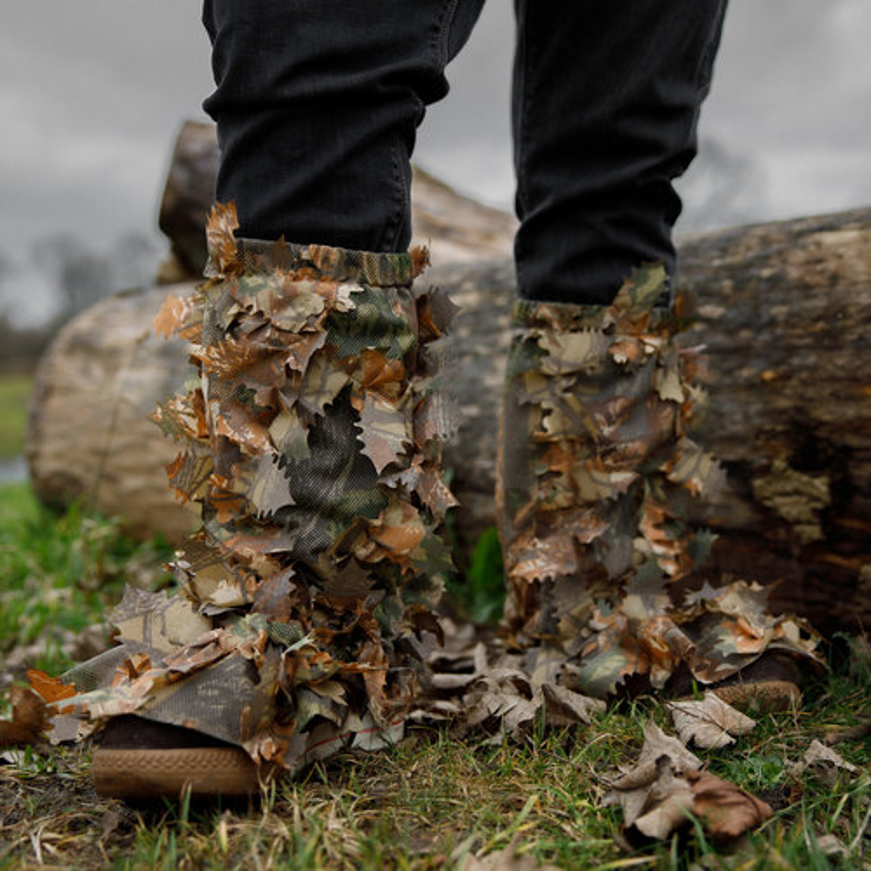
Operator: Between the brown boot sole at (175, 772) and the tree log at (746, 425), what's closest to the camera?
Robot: The brown boot sole.
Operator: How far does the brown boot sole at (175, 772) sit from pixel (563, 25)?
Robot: 742 mm.
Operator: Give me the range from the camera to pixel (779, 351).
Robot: 1338 mm.
